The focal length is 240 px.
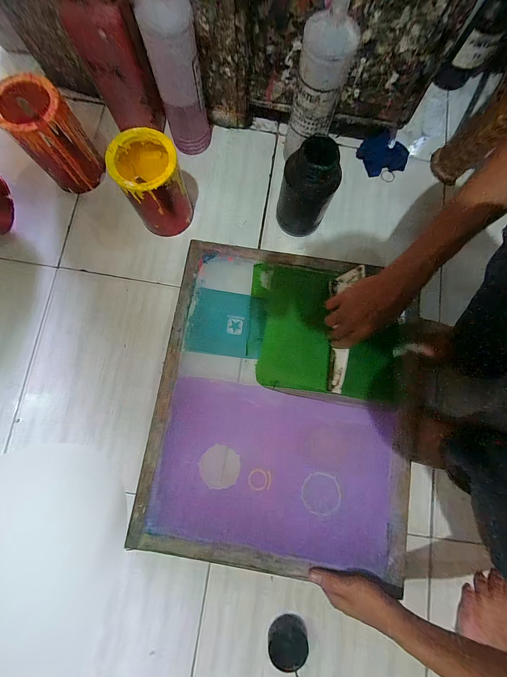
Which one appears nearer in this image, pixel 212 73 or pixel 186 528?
pixel 186 528

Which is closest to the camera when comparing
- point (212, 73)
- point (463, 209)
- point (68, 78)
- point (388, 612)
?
point (463, 209)

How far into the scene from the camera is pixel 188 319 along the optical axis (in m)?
0.45

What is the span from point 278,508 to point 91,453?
13.75 inches

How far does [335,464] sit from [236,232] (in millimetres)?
521

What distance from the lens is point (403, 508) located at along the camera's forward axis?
1.322 feet

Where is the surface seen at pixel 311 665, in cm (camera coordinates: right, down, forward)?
(10.0, 56.2, 41.7)

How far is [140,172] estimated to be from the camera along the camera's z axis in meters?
0.45

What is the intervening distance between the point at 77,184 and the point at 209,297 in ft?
1.18

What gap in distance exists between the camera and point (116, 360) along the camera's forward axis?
0.49 m

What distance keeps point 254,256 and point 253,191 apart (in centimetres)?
19.8

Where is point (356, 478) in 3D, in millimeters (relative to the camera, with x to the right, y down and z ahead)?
(177, 240, 415)

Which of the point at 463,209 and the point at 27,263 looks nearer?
the point at 463,209

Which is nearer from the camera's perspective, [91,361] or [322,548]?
[322,548]

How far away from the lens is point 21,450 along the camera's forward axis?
1.405 ft

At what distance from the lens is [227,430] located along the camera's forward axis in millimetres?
427

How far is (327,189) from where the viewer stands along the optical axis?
1.328ft

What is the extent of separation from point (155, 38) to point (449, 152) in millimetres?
592

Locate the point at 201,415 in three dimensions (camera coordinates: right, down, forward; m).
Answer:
(-0.092, 0.136, 0.429)

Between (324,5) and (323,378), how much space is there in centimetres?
55.9

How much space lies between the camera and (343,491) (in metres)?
0.41

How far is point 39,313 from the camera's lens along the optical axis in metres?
0.48

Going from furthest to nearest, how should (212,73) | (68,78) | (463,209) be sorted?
(68,78) → (212,73) → (463,209)
